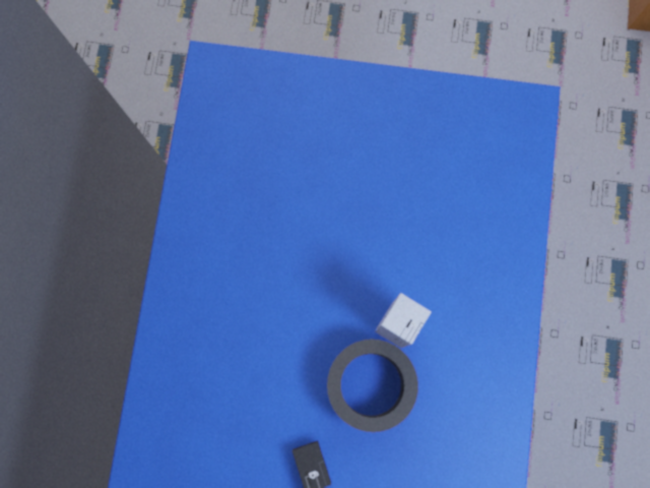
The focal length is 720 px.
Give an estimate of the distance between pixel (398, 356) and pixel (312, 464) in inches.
6.6
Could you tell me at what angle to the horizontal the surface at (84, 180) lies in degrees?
90
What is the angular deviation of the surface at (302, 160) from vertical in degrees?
90
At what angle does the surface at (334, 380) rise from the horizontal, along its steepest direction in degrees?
0
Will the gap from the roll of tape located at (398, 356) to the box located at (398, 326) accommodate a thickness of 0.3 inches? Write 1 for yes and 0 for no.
0
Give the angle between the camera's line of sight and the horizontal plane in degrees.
80
